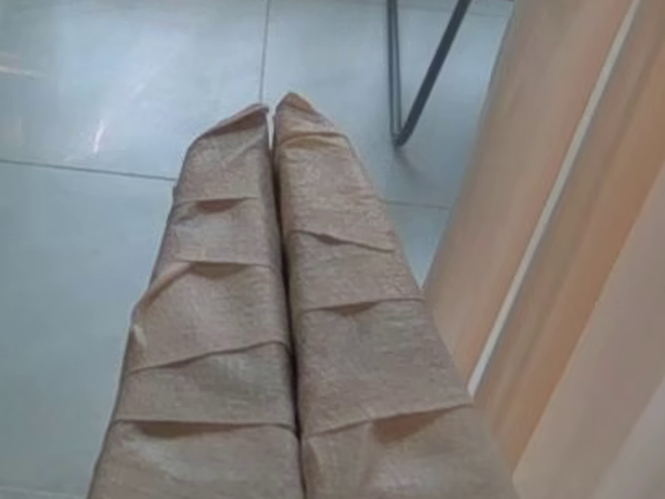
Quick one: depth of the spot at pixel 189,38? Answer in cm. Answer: I'd estimate 155.9 centimeters.
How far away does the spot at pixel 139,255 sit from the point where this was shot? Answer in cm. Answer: Maybe 129.2 centimeters.
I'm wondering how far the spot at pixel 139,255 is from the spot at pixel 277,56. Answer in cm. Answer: 41.9 centimeters or so.
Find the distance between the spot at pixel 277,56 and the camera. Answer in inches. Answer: Maybe 60.9 inches.
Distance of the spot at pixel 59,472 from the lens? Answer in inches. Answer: Maybe 44.0 inches.
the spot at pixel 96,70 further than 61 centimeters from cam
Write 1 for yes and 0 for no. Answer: 1
